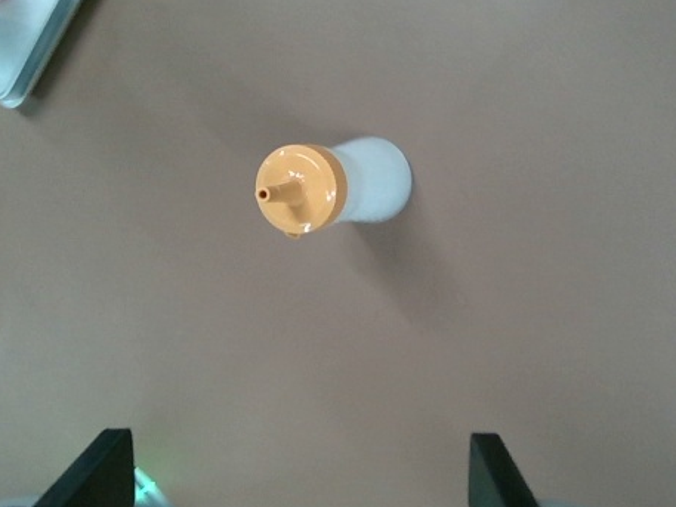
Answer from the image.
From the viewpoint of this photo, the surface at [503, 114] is 44 cm away.
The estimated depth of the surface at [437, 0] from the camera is 44 cm.
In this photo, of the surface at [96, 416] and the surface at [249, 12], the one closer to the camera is the surface at [249, 12].
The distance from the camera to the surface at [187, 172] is 54 cm.
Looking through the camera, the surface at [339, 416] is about 53 cm away.
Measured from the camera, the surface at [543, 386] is 46 cm away.
